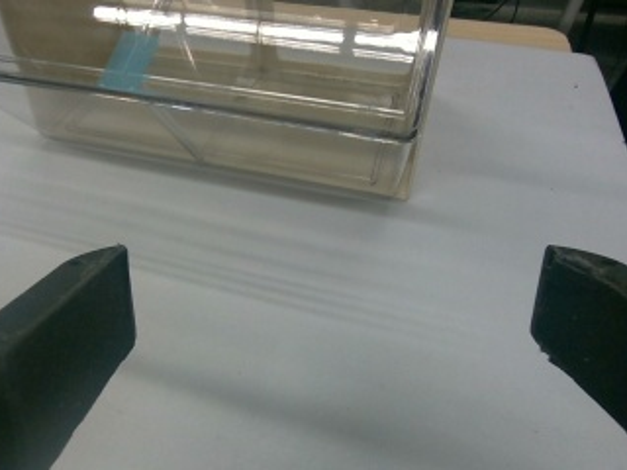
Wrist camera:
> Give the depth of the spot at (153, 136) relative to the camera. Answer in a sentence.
Relative to the camera, the spot at (153, 136) sits at a depth of 0.265 m.
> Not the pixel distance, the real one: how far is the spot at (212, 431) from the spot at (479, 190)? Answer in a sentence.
The spot at (212, 431) and the spot at (479, 190) sit about 0.205 m from each other.
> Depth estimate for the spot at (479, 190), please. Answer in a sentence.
From the lens, the spot at (479, 190) is about 0.271 m away.
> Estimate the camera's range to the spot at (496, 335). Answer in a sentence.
The image puts the spot at (496, 335) at a depth of 0.207 m.
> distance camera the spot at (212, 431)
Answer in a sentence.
The distance from the camera to the spot at (212, 431) is 0.176 m.
